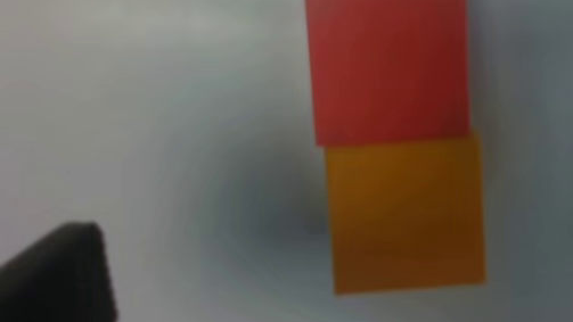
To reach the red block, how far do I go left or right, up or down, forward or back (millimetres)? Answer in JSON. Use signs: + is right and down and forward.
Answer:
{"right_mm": 2, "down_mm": -13, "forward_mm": 63}
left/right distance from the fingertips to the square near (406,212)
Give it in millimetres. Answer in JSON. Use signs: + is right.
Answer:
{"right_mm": 7}
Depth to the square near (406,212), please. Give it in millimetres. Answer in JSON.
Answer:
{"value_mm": 173}
